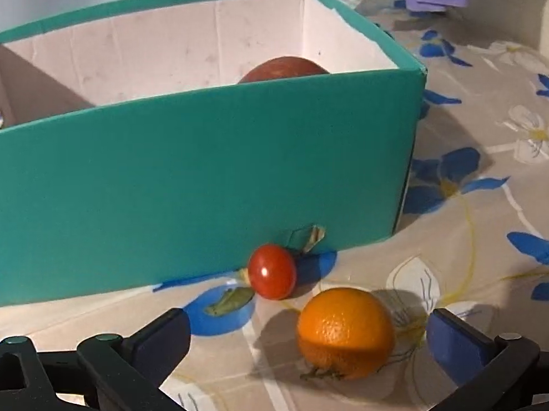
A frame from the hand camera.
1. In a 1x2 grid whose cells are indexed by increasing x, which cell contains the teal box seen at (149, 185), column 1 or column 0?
column 0
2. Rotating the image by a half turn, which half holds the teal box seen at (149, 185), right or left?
right
